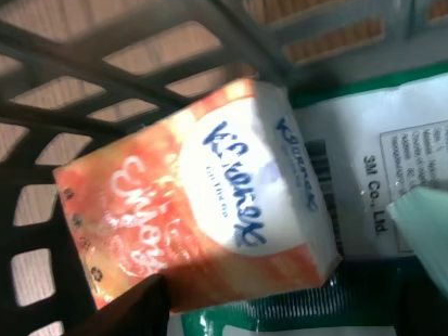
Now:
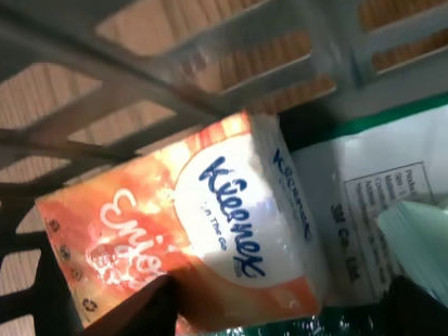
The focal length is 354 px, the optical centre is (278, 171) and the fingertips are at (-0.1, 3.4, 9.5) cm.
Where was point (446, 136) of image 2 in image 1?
out of view
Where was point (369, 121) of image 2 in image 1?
[411, 75]
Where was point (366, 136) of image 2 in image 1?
[405, 89]
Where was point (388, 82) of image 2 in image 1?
[438, 35]
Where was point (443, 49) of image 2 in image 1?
out of view
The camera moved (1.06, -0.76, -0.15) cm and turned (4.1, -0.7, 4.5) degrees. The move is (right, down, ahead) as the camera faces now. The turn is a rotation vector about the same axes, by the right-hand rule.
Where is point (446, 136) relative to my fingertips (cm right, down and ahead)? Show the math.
Match in image 1: out of view, so can't triangulate
Depth by eye ~ 9.3 cm
Right of the camera = (x - centre x) * depth / focal length = (446 - 278) * 9.3 / 354 = 4.4 cm
Down from the camera = (y - centre y) * depth / focal length = (136 - 171) * 9.3 / 354 = -0.9 cm
From the fingertips = (right, down, depth) - fingertips = (4.4, -0.9, 9.3) - (-0.1, 3.4, 9.5) = (4.5, -4.3, -0.2) cm
Between the fingers? no
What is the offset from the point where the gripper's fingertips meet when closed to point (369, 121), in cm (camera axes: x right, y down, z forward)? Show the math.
Match in image 1: (411, 75)
Lens distortion: small
Corrected for the turn = (411, 75) rotated by (-4.1, 0.7, -4.5) degrees = (407, 91)
Shift in x = 407 - 369 = 38 px
Pixels from centre = 407 - 278 = 129 px
Depth = (focal length * move right - pixels from centre * move ahead) / shift = (354 * 1.06 - 129 * (-0.15)) / 38 = (375.24 - (-19.35)) / 38 = 394.59 / 38 = 10.4 cm
Right of the camera = (x - centre x) * depth / focal length = (369 - 278) * 10.4 / 354 = 2.7 cm
Down from the camera = (y - centre y) * depth / focal length = (121 - 171) * 10.4 / 354 = -1.5 cm
From the fingertips = (right, down, depth) - fingertips = (2.7, -1.5, 10.4) - (-0.1, 3.4, 9.5) = (2.8, -4.9, 0.9) cm
Between the fingers? no
